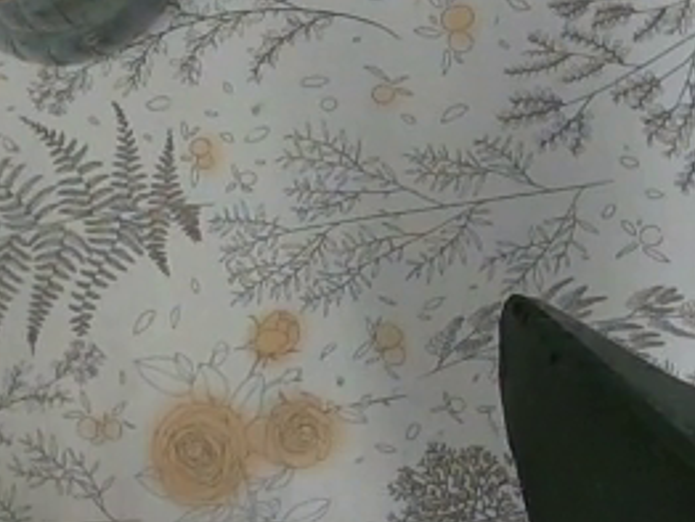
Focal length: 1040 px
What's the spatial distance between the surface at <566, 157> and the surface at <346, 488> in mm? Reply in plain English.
I'd say 155 millimetres.

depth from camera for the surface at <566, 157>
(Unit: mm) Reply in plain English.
Somewhere near 413 millimetres.

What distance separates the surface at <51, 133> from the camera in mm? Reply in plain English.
Approximately 439 millimetres.

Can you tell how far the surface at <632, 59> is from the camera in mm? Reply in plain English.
Estimated at 412 millimetres.

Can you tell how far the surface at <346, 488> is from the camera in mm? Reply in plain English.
Close to 414 millimetres.

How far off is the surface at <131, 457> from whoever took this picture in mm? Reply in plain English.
Roughly 425 millimetres from the viewpoint.

